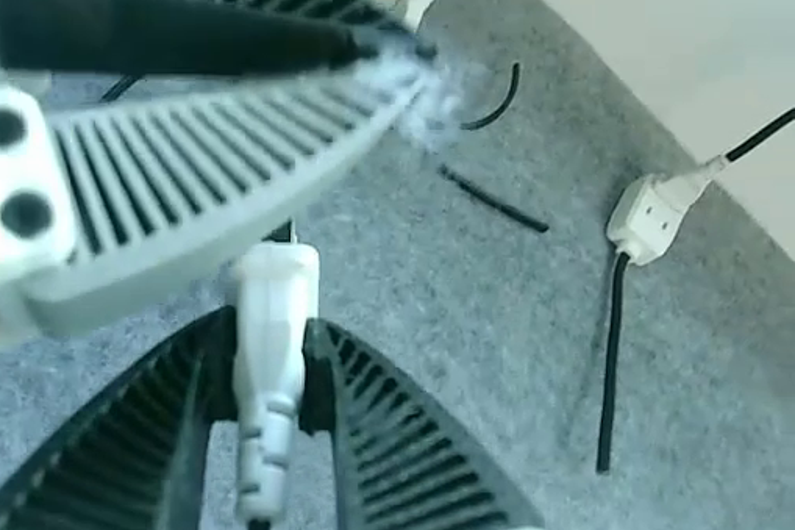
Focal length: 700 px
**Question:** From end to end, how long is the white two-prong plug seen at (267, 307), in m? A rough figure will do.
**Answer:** At its longest, the white two-prong plug seen at (267, 307) measures roughly 0.04 meters.

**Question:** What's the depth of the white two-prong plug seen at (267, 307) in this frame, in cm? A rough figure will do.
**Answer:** The white two-prong plug seen at (267, 307) sits 12 centimeters from the camera.

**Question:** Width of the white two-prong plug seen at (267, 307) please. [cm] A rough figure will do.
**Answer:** The breadth of the white two-prong plug seen at (267, 307) is about 1 centimeter.

